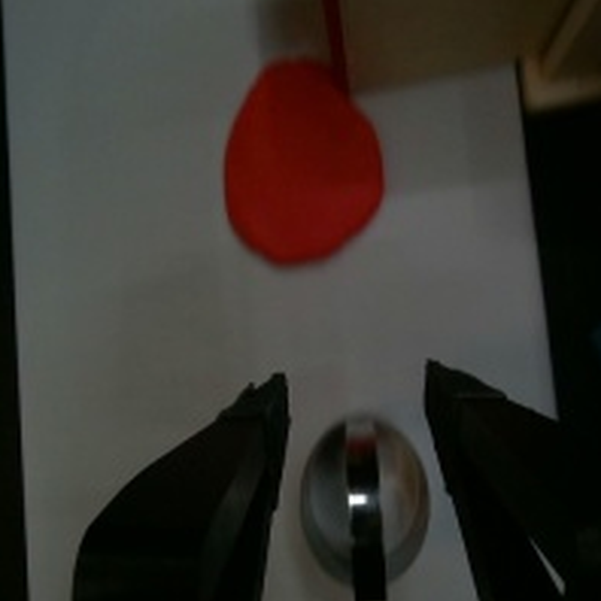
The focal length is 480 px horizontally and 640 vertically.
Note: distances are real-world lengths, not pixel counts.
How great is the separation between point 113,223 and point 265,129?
0.281 ft

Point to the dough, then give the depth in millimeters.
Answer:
(305, 168), 237 millimeters

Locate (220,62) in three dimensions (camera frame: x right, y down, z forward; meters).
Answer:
(-0.041, -0.092, 0.252)

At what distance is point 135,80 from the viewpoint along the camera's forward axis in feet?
0.834

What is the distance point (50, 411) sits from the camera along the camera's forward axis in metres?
0.244

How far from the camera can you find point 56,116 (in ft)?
0.848

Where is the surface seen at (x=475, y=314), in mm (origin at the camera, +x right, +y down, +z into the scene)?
(84, 5, 223)

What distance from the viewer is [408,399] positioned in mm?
225

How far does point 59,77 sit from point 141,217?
0.073 metres

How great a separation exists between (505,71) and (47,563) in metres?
0.294

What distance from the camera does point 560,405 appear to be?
0.215 m

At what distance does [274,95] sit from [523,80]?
12.4cm

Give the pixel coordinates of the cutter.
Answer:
(365,511)

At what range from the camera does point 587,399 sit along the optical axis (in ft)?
0.699

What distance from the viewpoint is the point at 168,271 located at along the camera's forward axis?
0.244 meters

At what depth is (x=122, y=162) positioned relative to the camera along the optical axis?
25.2cm
